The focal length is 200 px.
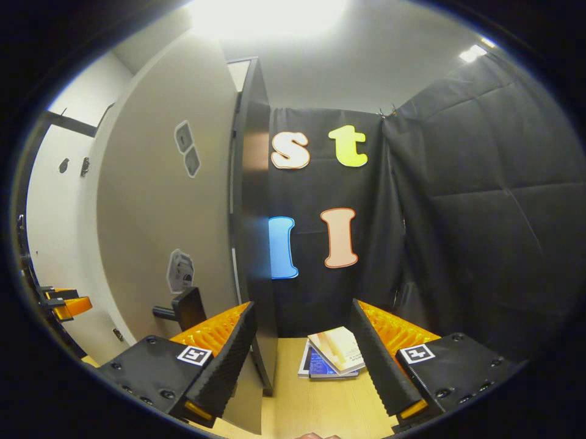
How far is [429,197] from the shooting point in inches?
22.81

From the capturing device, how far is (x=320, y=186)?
837 mm

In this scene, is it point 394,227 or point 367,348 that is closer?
point 367,348

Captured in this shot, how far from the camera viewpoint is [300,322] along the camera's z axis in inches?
31.00

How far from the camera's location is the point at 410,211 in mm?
713

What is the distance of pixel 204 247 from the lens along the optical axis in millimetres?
206

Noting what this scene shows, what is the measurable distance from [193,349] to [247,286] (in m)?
0.241

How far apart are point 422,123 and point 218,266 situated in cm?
87.3

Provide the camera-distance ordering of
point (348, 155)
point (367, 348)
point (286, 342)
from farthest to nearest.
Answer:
point (348, 155), point (286, 342), point (367, 348)

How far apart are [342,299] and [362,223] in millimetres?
406

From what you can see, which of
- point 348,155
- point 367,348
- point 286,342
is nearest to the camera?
point 367,348

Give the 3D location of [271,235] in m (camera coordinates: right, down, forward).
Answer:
(-0.081, 0.067, 0.739)

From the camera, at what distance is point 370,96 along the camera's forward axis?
0.894 m

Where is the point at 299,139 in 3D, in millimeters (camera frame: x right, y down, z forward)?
(27, -434, 863)

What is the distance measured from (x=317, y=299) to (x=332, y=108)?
1.122 meters

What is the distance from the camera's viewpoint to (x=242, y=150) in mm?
292

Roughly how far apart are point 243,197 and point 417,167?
0.685 meters

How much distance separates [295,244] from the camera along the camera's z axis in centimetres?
80.4

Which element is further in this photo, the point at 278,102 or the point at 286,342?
the point at 278,102

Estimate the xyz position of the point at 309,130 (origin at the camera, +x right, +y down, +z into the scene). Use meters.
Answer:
(0.079, -0.510, 0.880)

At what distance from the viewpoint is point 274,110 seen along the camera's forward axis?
2.913ft

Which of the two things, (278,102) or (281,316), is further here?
(278,102)

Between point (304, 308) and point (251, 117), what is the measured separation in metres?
0.838
